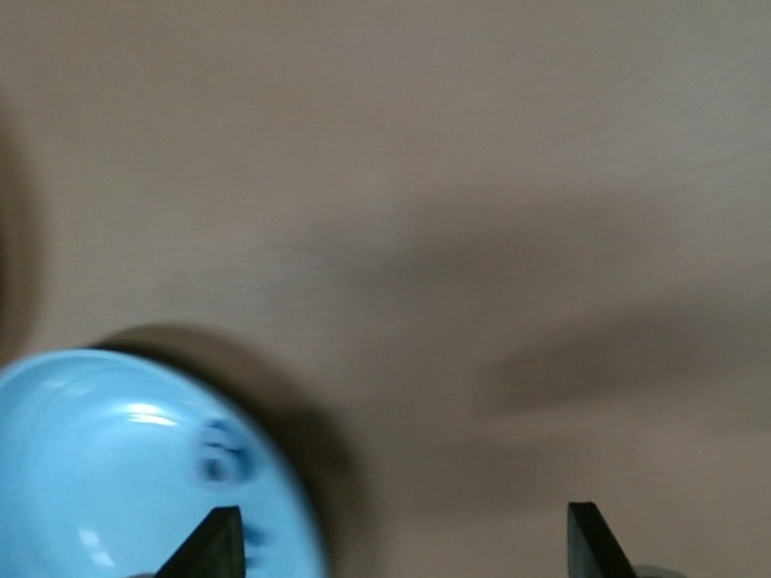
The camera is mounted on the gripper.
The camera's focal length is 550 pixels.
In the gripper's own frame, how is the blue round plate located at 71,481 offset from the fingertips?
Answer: 171 millimetres to the left, 36 millimetres down and 102 millimetres forward.
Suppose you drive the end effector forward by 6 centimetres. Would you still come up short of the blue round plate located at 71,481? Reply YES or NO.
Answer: YES.
